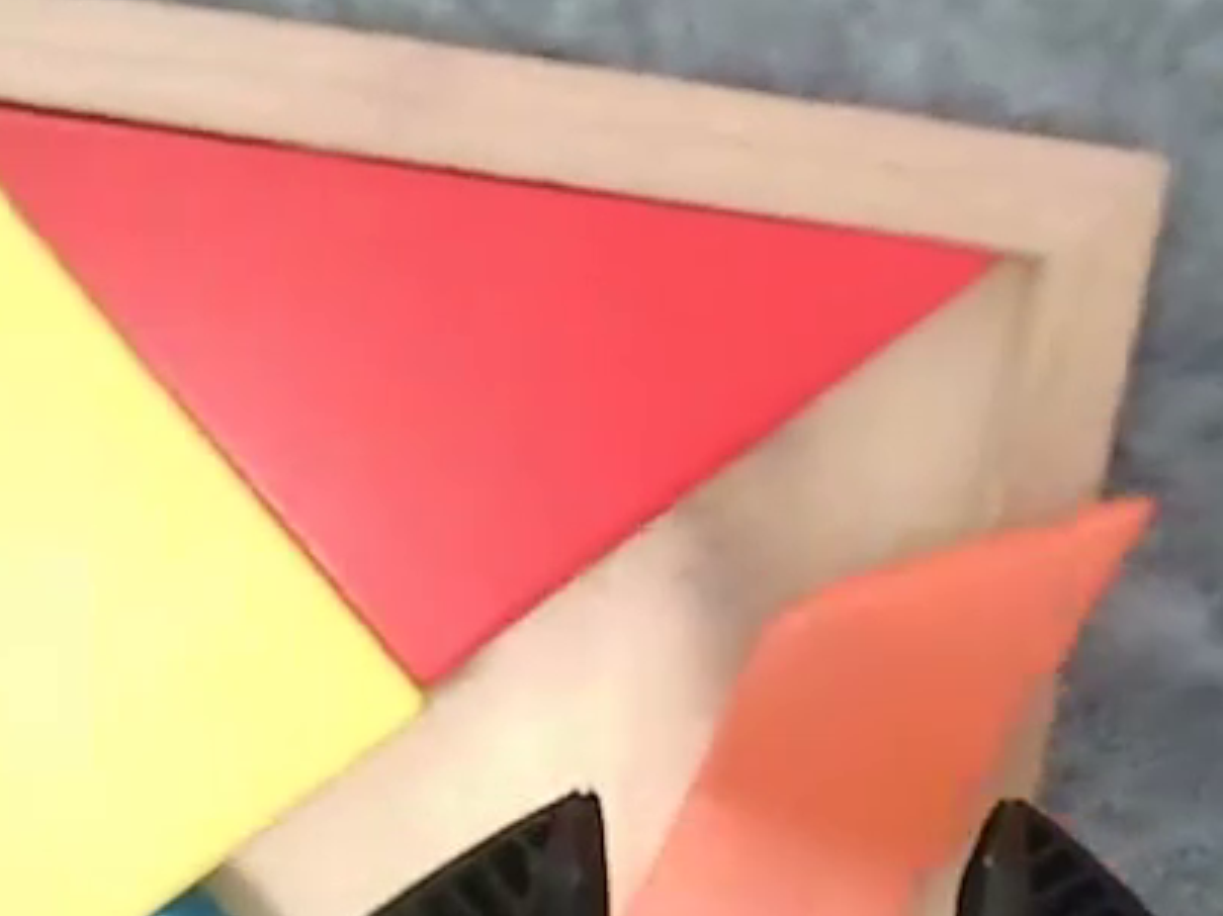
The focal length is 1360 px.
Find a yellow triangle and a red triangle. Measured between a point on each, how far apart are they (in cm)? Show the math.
Yellow triangle: pixel (113, 596), depth ≈ 13.4 cm
Red triangle: pixel (447, 350), depth ≈ 12.7 cm
Difference across the image ≈ 4.1 cm
Depth difference = 13.4 − 12.7 = 0.7 cm
Straight-line distance = √(difference across the image² + depth difference²) = √(4.1² + 0.7²) = 4.2 cm
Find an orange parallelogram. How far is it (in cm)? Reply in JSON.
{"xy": [854, 732], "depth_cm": 12.9}
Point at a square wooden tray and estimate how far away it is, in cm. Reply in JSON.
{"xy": [477, 98], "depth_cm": 12.3}
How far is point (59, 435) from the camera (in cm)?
13.0
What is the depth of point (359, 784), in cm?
14.6
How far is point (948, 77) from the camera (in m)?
0.13
